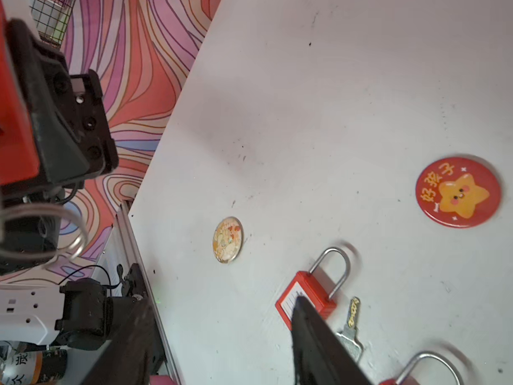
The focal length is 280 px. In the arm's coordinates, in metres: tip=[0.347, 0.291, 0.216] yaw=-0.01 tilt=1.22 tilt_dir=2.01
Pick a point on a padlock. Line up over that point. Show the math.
Padlock: pixel (305, 286)
Spot straight below the gripper: (422, 319)
Error right in the image ~ -0.083 m
Error up in the image ~ 0.028 m
Image right, in the arm's axes = (cos(yaw), sin(yaw)) = (cos(-0.01), sin(-0.01)) = (1.000, -0.010)
Image up, in the arm's axes = (-sin(yaw), cos(yaw)) = (0.010, 1.000)
Move = error right * image right + error up * image up = -0.083 * (1.000, -0.010) + 0.028 * (0.010, 1.000) = (-0.083, 0.029) m
Goal = tip + move = (0.347, 0.291) + (-0.083, 0.029) = (0.264, 0.320) m
Length of the move = sqrt((-0.083)**2 + 0.029**2) = 0.088 m
Already lined up (within 0.02 m)? 0.088 >= 0.02, so no
